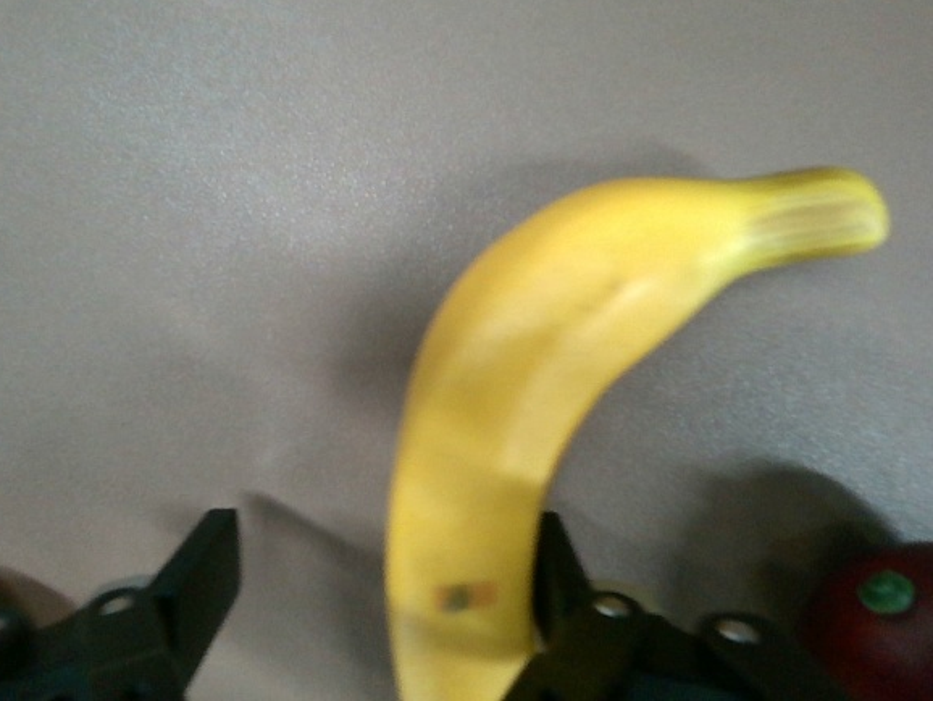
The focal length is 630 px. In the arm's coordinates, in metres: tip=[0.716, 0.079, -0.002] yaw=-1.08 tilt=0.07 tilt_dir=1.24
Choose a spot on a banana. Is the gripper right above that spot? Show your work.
Banana: at (589, 281)
Spot straight below the gripper: (382, 556)
Gap right in the image ≈ 0.048 m
Gap up in the image ≈ 0.071 m
Image right, in the arm's axes = (cos(yaw), sin(yaw)) = (cos(-1.08), sin(-1.08)) = (0.471, -0.882)
Image up, in the arm's axes = (-sin(yaw), cos(yaw)) = (0.882, 0.471)
Move = gap right × image right + gap up × image up = 0.048 × (0.471, -0.882) + 0.071 × (0.882, 0.471) = (0.085, -0.009) m
Goal = tip + move = (0.716, 0.079) + (0.085, -0.009) = (0.801, 0.070) m
Length of the move = √(0.085² + (-0.009)²) = 0.085 m
Lined up (within 0.02 m)? 0.085 ≥ 0.02, so no
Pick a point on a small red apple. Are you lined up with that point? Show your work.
Small red apple: at (866, 624)
Spot straight below the gripper: (382, 556)
Gap right in the image ≈ 0.102 m
Gap up in the image ≈ 0.001 m
Image right, in the arm's axes = (cos(yaw), sin(yaw)) = (cos(-1.08), sin(-1.08)) = (0.471, -0.882)
Image up, in the arm's axes = (-sin(yaw), cos(yaw)) = (0.882, 0.471)
Move = gap right × image right + gap up × image up = 0.102 × (0.471, -0.882) + 0.001 × (0.882, 0.471) = (0.049, -0.089) m
Goal = tip + move = (0.716, 0.079) + (0.049, -0.089) = (0.765, -0.010) m
Length of the move = √(0.049² + (-0.089)²) = 0.102 m
Lined up (within 0.02 m)? 0.102 ≥ 0.02, so no
